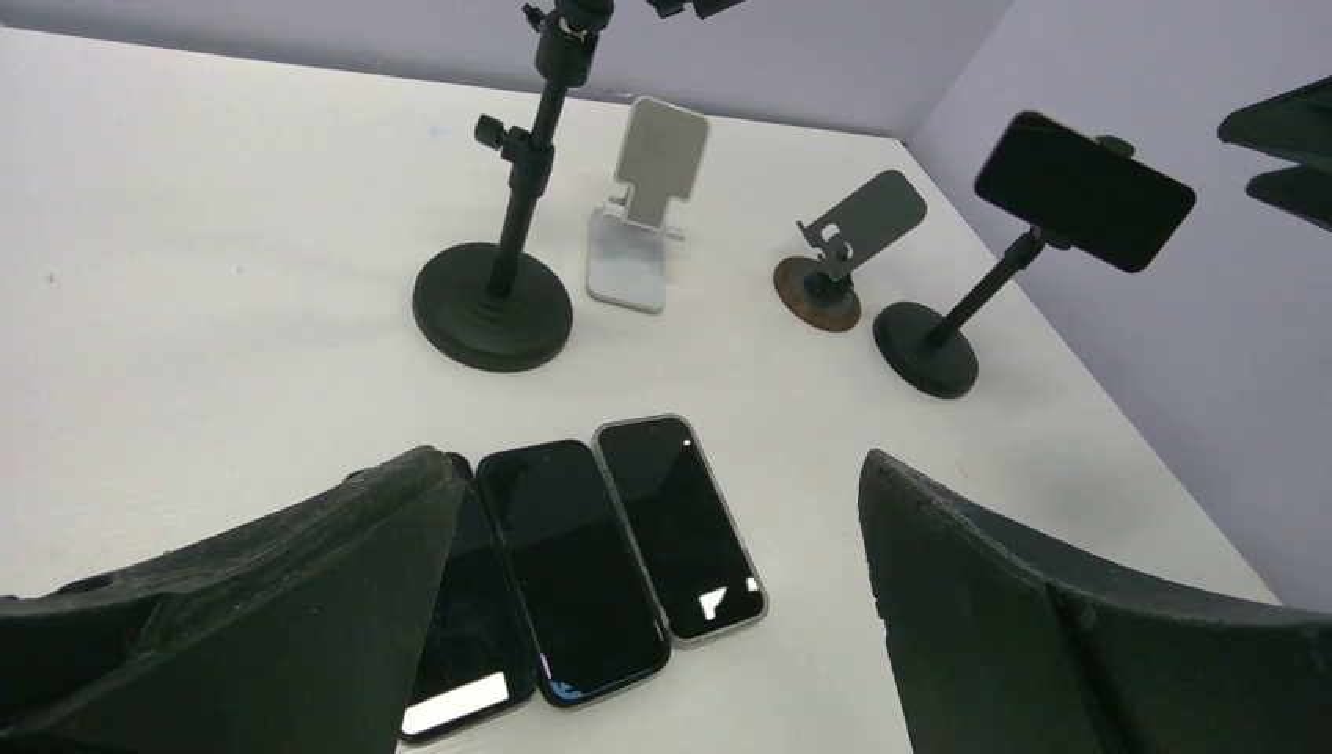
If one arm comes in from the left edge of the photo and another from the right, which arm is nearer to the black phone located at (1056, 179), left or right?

right

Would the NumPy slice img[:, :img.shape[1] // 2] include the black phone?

no

